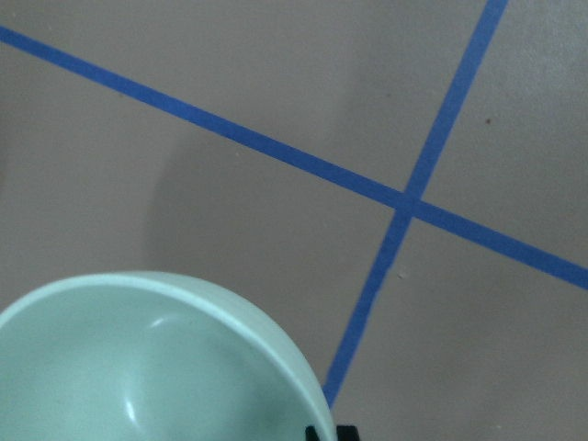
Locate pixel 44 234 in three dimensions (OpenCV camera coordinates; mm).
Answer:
(-184, 12, 312)

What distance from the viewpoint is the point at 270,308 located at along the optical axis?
0.917 feet

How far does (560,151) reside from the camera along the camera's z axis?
0.237m

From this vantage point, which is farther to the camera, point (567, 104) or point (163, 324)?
point (567, 104)

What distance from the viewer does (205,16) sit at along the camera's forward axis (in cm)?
28.1

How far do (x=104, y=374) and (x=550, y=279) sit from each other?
238 millimetres

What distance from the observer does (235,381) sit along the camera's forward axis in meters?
0.191

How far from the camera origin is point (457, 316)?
0.252m

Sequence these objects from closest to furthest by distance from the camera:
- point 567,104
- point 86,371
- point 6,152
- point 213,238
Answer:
point 86,371, point 567,104, point 213,238, point 6,152

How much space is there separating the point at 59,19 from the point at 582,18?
0.334 metres

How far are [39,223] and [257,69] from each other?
0.646 ft

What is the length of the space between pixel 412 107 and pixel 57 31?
0.253 meters

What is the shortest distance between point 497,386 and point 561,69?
185mm

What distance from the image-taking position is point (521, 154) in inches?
9.50

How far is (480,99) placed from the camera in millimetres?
245

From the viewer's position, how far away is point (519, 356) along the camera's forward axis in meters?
0.245

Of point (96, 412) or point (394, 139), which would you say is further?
point (394, 139)

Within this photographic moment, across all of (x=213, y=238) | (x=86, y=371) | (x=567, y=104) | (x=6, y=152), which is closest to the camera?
(x=86, y=371)

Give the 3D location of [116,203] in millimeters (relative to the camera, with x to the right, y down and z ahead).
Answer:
(-127, -11, 303)

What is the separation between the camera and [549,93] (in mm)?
237

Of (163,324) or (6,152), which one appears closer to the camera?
(163,324)

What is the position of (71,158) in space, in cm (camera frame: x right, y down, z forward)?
(-16.0, -4.3, 30.4)

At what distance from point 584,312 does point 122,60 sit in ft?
1.081
